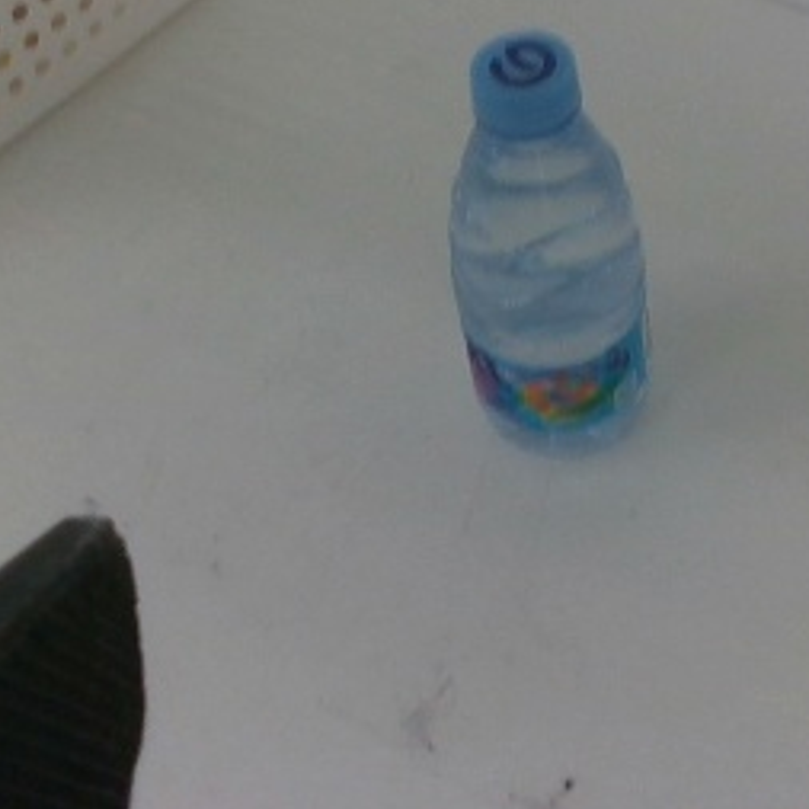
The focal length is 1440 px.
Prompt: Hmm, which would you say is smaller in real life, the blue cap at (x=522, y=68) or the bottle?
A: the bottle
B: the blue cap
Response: B

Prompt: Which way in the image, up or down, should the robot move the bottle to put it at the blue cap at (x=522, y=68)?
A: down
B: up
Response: B

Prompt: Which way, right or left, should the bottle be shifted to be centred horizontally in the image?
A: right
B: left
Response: B

